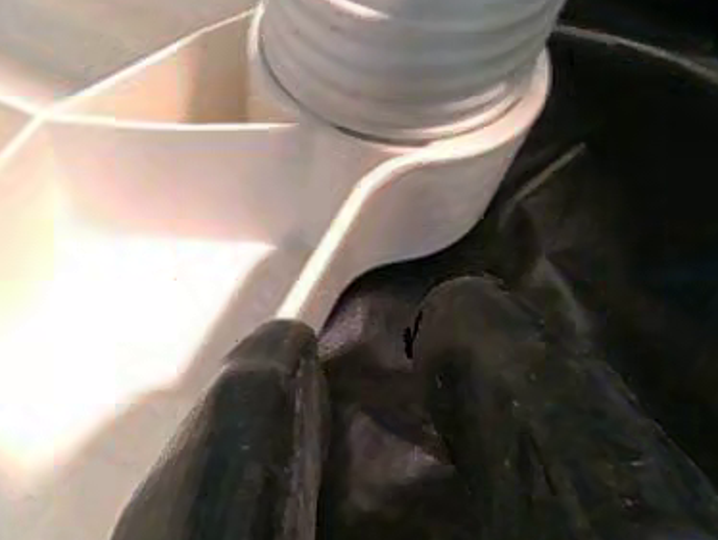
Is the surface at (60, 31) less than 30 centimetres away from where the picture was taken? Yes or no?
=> Yes
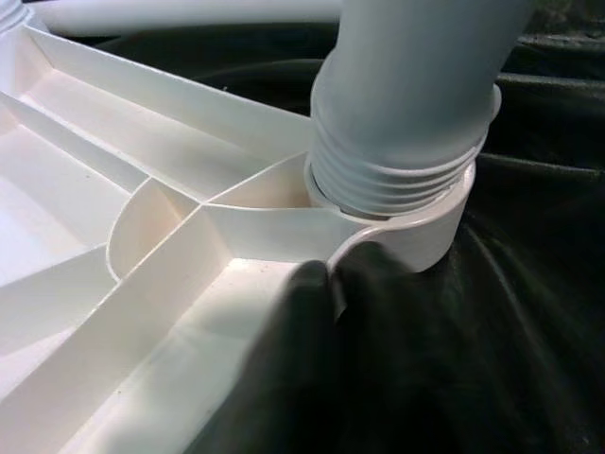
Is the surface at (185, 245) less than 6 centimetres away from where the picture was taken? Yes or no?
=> No
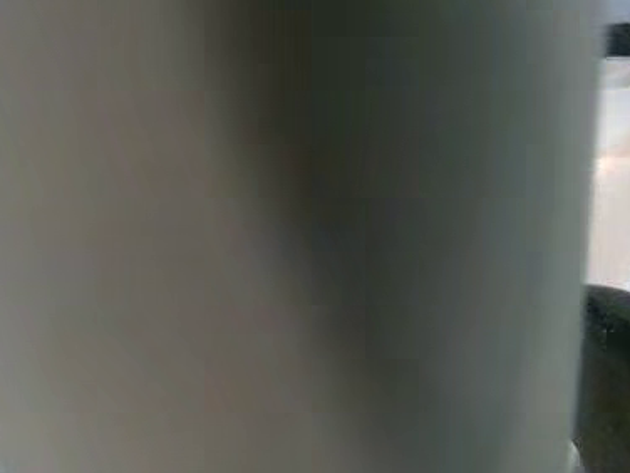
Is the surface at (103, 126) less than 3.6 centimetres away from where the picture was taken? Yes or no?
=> No
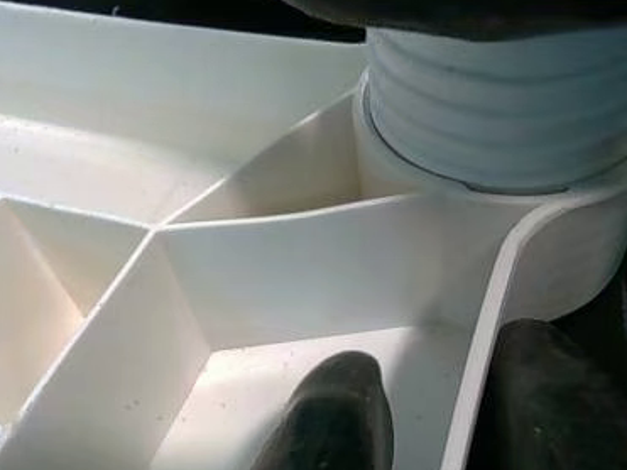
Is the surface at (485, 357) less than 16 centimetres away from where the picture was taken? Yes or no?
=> Yes
